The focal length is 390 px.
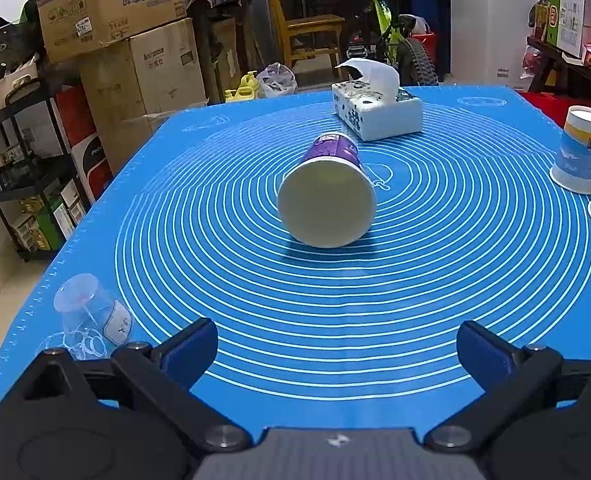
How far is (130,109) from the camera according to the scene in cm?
107.6

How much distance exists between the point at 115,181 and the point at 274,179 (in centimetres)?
25.6

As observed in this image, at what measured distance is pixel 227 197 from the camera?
1.420 ft

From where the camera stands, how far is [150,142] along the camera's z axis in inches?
24.70

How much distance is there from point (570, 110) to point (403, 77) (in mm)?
749

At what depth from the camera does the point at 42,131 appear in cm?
105.2

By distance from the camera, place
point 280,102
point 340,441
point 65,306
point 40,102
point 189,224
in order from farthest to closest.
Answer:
point 40,102
point 280,102
point 189,224
point 65,306
point 340,441

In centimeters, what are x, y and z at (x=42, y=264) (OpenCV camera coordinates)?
(-93.1, 9.0, 119.5)

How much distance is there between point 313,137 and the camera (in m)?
0.533

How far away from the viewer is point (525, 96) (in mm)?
1028

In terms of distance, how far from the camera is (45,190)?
104.5 cm

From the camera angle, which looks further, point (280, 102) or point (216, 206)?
point (280, 102)

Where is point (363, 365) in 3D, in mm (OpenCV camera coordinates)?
(42, 81, 237)

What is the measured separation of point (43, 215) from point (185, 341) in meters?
1.237

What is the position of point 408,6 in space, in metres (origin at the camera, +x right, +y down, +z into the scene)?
(0.721, -1.578, 2.186)

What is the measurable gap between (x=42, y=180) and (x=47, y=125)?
0.192 m

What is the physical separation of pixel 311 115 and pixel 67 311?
0.483 metres

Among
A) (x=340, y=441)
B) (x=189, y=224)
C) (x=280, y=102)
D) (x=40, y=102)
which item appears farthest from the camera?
(x=40, y=102)

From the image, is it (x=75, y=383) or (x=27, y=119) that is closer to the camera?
(x=75, y=383)

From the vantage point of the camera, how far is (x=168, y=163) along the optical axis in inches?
21.17

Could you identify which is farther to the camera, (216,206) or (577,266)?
(216,206)

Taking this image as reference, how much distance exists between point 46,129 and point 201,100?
59.7 centimetres

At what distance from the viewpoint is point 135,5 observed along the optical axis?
0.932 metres
